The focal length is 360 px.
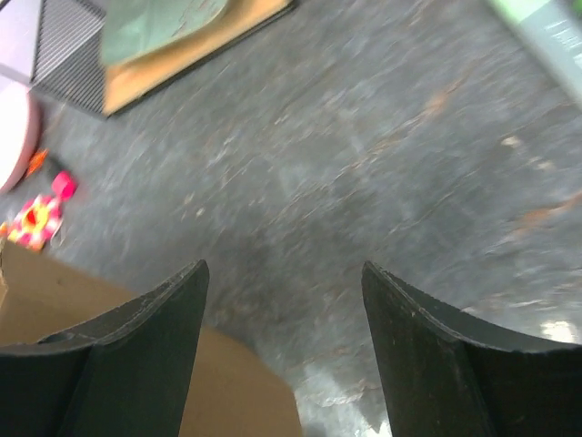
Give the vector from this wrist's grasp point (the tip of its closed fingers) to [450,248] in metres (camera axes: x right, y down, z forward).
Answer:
(0.105, -0.002, 0.077)

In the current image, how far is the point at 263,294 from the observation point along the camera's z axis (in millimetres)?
295

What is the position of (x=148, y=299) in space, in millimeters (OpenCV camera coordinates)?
(-40, 23, 101)

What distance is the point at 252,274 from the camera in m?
0.305

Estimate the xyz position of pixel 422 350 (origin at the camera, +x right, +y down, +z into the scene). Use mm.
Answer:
(31, 31, 83)

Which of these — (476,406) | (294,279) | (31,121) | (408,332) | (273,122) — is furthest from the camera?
(31,121)

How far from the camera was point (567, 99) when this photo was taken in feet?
0.680

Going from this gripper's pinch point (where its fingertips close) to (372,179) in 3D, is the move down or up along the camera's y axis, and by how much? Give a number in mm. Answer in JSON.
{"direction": "up", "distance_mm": 50}

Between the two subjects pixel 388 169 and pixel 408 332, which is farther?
pixel 388 169

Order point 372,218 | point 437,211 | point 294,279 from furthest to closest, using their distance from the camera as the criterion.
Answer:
point 294,279
point 372,218
point 437,211

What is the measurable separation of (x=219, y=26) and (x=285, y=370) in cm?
33.4

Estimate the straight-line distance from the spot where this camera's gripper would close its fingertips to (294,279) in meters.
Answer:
0.136

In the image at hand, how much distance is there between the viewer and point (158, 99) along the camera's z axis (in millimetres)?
424

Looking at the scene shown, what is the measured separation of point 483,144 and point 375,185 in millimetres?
74

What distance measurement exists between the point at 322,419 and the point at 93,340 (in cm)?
22.2

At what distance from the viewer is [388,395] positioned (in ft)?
0.366

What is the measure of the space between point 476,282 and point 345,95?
0.172m

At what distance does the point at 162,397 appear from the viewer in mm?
95

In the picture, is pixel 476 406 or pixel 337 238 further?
pixel 337 238

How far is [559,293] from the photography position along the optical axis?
19.3 centimetres

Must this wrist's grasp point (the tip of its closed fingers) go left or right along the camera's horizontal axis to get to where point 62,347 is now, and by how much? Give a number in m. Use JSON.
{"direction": "left", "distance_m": 0.039}

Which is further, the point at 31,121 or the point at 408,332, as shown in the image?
the point at 31,121

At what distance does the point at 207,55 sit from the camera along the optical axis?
381 millimetres

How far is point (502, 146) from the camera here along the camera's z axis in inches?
8.71

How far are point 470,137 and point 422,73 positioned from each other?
0.062 meters

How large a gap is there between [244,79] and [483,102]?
220 mm

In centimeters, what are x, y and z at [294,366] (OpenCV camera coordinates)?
(0.3, 11.1, 26.9)
